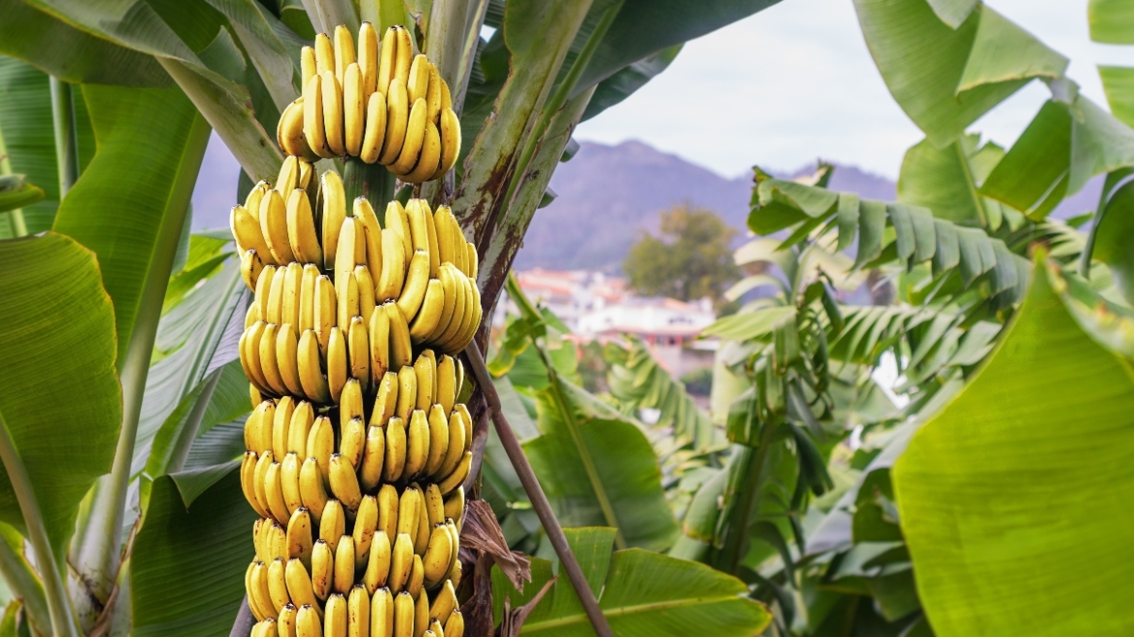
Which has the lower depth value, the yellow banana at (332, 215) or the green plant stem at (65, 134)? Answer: the yellow banana
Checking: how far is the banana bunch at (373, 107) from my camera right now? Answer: 1.59m
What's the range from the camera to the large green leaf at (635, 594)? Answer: 2.54m
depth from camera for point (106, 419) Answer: 2.05m
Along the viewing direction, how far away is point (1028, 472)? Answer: 1.26m
